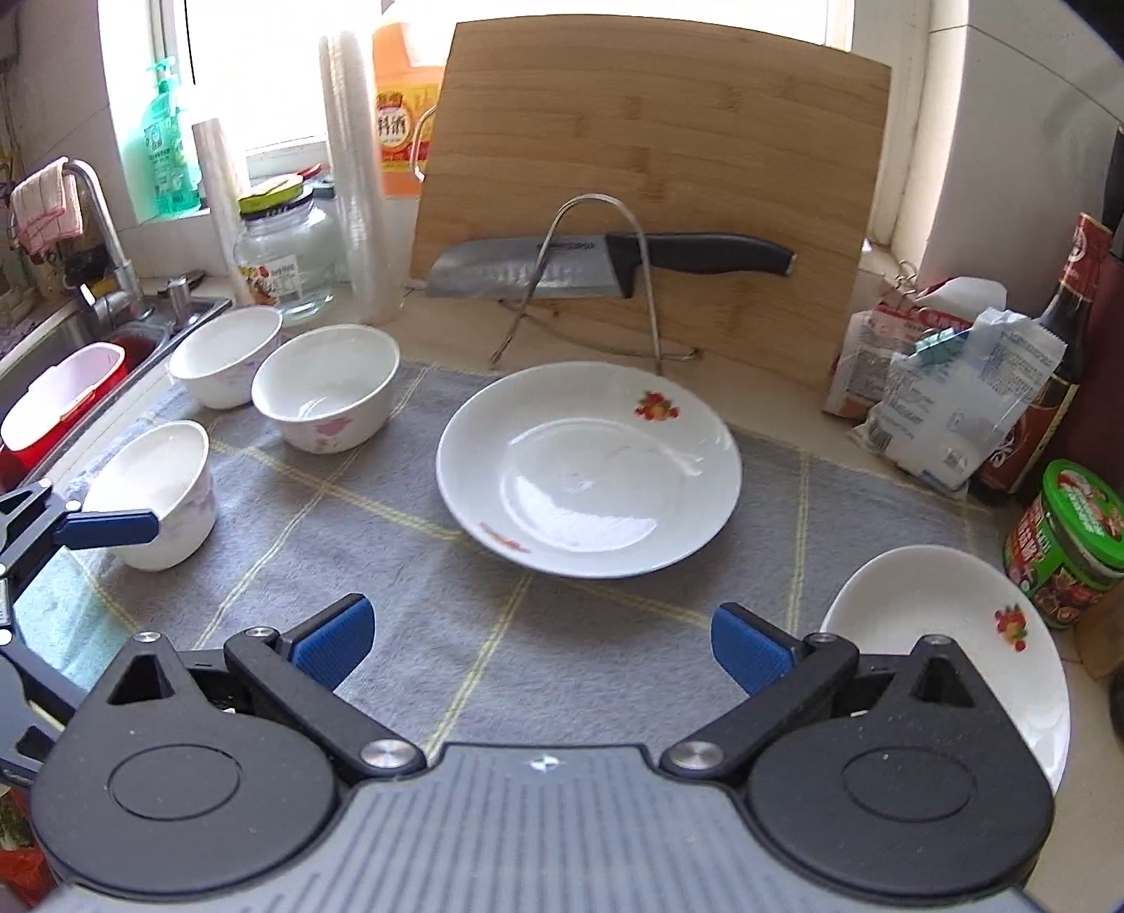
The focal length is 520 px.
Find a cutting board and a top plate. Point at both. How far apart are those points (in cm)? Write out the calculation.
Cutting board: at (716, 128), depth ≈ 28.7 cm
Top plate: at (571, 467), depth ≈ 33.3 cm
Gap across the image ≈ 25.5 cm
Depth gap = 33.3 - 28.7 = 4.6 cm
Straight-line distance = sqrt(gap across the image^2 + depth gap^2) = sqrt(25.5^2 + 4.6^2) = 25.9 cm
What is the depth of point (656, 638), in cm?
25.2
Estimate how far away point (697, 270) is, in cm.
31.6
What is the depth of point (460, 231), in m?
0.395
